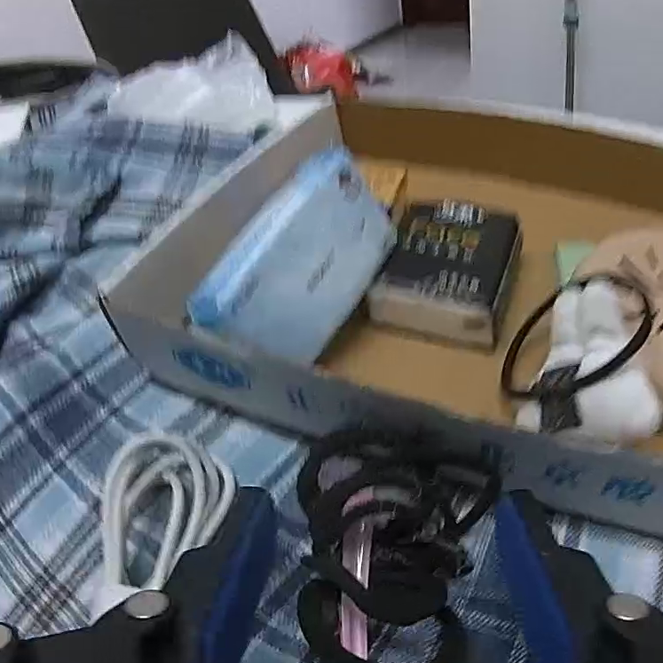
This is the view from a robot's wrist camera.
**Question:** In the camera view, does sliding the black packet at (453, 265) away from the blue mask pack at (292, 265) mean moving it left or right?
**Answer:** right

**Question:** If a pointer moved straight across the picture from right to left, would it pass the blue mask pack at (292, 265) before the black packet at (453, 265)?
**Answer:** no

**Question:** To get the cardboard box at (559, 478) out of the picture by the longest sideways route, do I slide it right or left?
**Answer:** left

